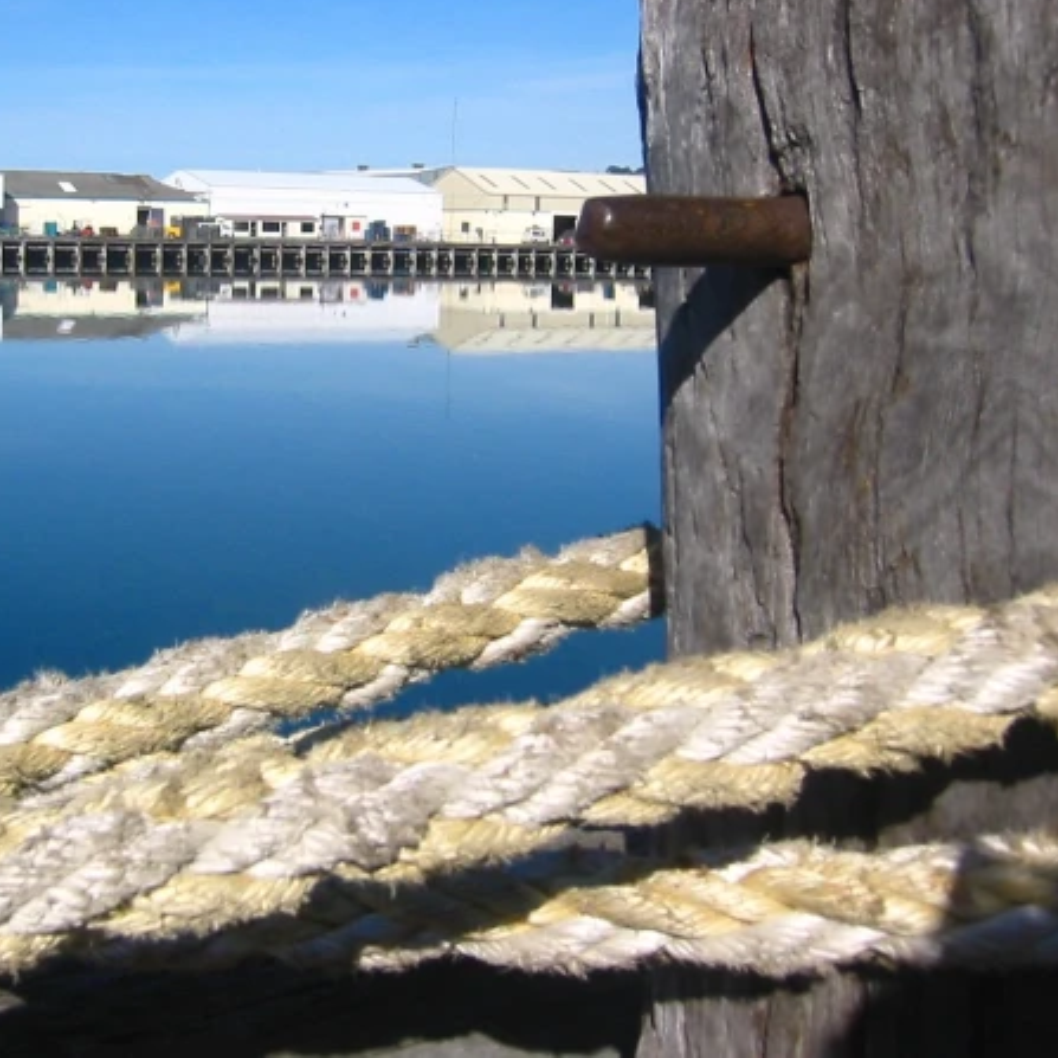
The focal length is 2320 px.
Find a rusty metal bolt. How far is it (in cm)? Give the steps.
Location: (697, 230)
Edges: (578, 228), (813, 230)
Apparent span = sqrt((813 - 578)**2 + (230 - 228)**2) = 235 px
True span ~ 12.0 cm
Depth = focal length * true span / apparent span = 2320 * 12.0 / 235 = 118.5 cm
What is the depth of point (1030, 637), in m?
1.184
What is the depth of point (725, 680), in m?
1.186
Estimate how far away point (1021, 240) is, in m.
1.186
